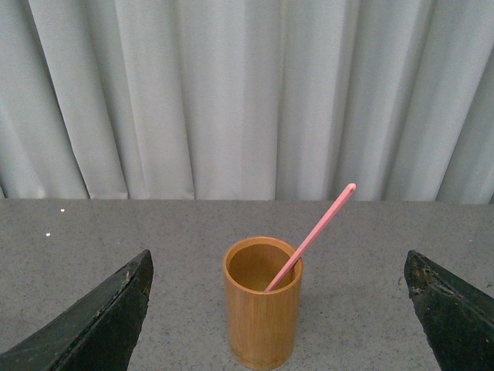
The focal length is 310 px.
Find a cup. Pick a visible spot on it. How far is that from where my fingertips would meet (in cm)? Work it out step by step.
Where the fingertips would meet: at (271, 258), depth ≈ 10.0 cm
Cup: at (261, 317), depth ≈ 29.2 cm
Ahead = object depth − fingertip depth = 29.2 − 10.0 = 19.2 cm
Right of the fingertips ≈ 0.5 cm
Down from the fingertips ≈ 9.9 cm
Total distance = √(ahead² + right² + down²) = √(19.2² + 0.5² + 9.9²) = 21.6 cm
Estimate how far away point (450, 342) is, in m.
0.080
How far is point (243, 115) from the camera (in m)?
0.548
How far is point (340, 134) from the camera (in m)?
0.633
